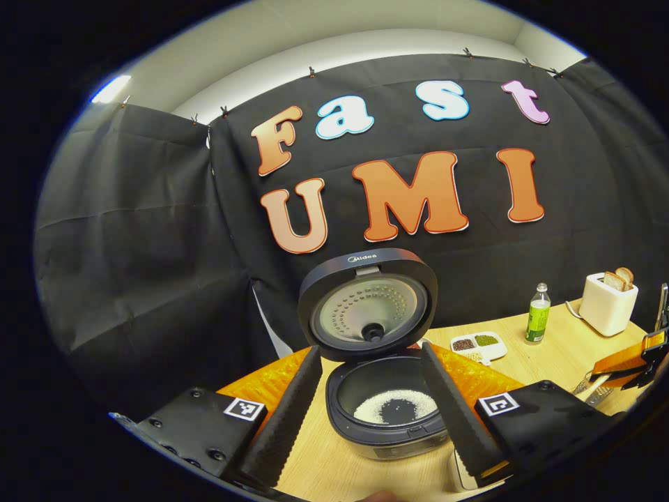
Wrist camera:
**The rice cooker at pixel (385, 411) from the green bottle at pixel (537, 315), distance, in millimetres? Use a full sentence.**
The 3D distance between the rice cooker at pixel (385, 411) and the green bottle at pixel (537, 315) comes to 463 mm.

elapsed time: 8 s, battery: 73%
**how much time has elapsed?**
8 seconds

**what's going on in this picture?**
a gripper with orange and black jaws is in front of an open rice cooker on a wooden table, with a bottle, a toaster and big colorful letters on a black curtain behind it.

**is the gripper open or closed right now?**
it's open

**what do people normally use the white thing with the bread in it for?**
it's for toasting slices of bread.

